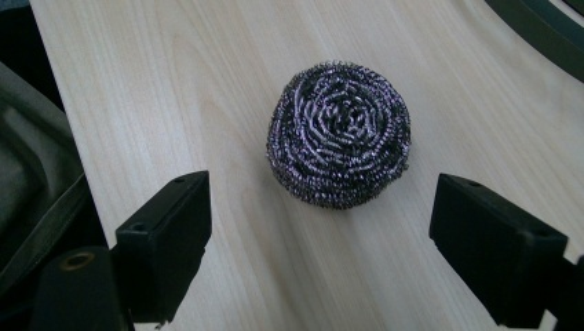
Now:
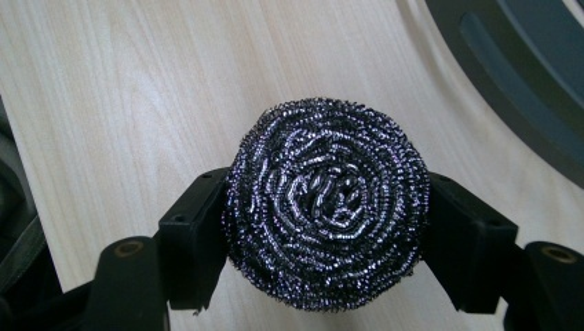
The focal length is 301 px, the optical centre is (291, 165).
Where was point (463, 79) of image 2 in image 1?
[489, 12]
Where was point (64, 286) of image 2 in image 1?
[106, 228]
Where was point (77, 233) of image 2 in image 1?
[120, 173]
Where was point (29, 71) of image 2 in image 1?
[74, 22]
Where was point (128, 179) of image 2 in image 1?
[172, 118]
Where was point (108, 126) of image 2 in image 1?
[151, 69]
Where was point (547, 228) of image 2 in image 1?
out of view
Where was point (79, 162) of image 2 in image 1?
[122, 103]
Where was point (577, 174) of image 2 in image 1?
out of view
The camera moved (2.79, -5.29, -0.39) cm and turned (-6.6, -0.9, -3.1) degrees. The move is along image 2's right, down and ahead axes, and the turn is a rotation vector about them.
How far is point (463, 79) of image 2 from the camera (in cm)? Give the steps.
Same point in image 1: (489, 12)
Lens distortion: small
Corrected for the turn = (489, 12) rotated by (6.6, 0.9, 3.1) degrees = (519, -24)
Disparity in y = -24 − 79 = -103 px
Pixels from centre = -24 − 165 = -189 px
Depth = (focal length × move down − pixels from centre × move ahead) / disparity = (301 × (-5.29) − (-189) × (-0.39)) / (-103) = (-1592.29 − 73.71) / (-103) = -1666 / (-103) = 16.2 cm
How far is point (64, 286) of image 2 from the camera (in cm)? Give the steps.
Same point in image 1: (106, 228)
Lens distortion: small
Corrected for the turn = (106, 228) rotated by (6.6, 0.9, 3.1) degrees = (113, 182)
Disparity in y = 182 − 286 = -104 px
Pixels from centre = 182 − 165 = 17 px
Depth = (focal length × move down − pixels from centre × move ahead) / disparity = (301 × (-5.29) − 17 × (-0.39)) / (-104) = (-1592.29 − (-6.63)) / (-104) = -1585.66 / (-104) = 15.2 cm
